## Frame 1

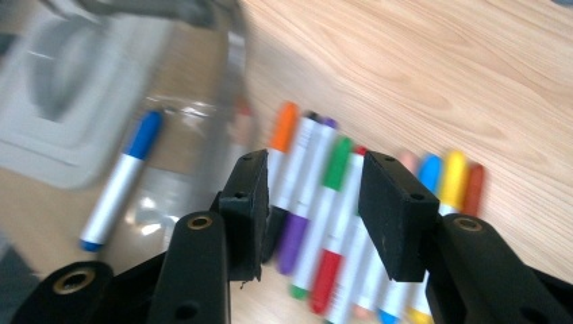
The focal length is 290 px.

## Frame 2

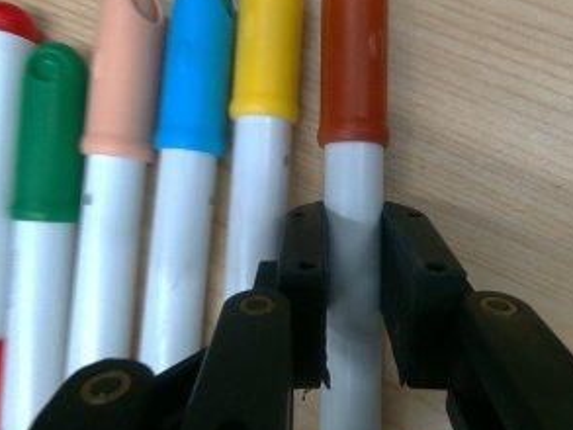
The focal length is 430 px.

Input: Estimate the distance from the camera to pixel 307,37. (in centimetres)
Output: 11.9
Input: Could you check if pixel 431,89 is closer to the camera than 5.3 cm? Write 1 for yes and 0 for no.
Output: 0
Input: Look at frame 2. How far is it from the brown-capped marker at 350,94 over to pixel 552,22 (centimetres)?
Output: 6.9
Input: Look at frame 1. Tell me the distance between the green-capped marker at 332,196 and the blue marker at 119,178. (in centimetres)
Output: 19.1
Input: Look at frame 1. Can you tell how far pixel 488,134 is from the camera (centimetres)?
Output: 24.9
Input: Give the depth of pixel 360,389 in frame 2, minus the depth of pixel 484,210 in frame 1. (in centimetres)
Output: -14.7
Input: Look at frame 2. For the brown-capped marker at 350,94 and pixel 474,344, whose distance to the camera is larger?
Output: brown-capped marker at 350,94
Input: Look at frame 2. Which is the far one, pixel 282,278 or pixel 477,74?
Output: pixel 477,74
